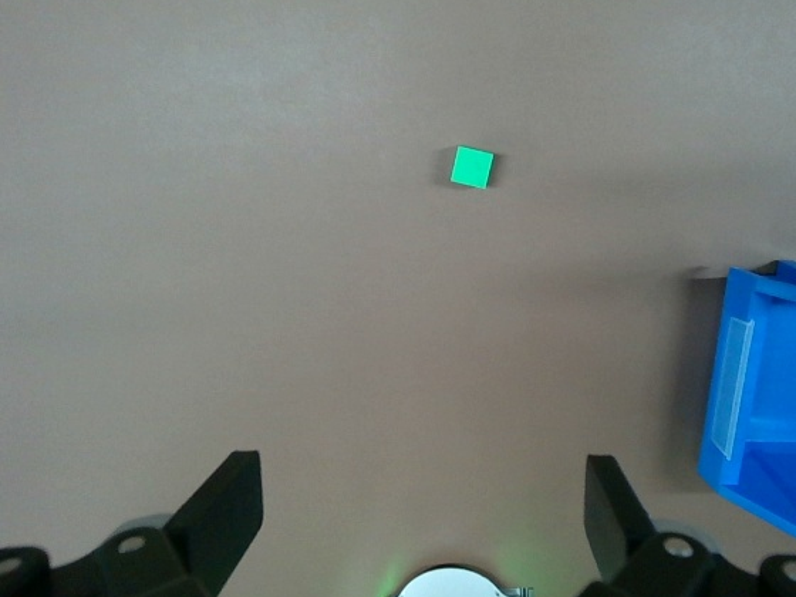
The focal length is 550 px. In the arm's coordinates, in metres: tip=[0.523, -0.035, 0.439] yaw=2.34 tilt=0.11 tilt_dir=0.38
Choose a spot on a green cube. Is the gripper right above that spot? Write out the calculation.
Green cube: pixel (472, 168)
Going straight down, the gripper lands at: (466, 262)
Gap right in the image ≈ 0.010 m
Gap up in the image ≈ 0.099 m
Image right, in the arm's axes = (cos(yaw), sin(yaw)) = (cos(2.34), sin(2.34)) = (-0.696, 0.718)
Image up, in the arm's axes = (-sin(yaw), cos(yaw)) = (-0.718, -0.696)
Move = gap right × image right + gap up × image up = 0.010 × (-0.696, 0.718) + 0.099 × (-0.718, -0.696) = (-0.078, -0.062) m
Target = tip + move = (0.523, -0.035) + (-0.078, -0.062) = (0.445, -0.097) m
Length of the move = √((-0.078)² + (-0.062)²) = 0.100 m
Lined up (within 0.02 m)? 0.100 ≥ 0.02, so no
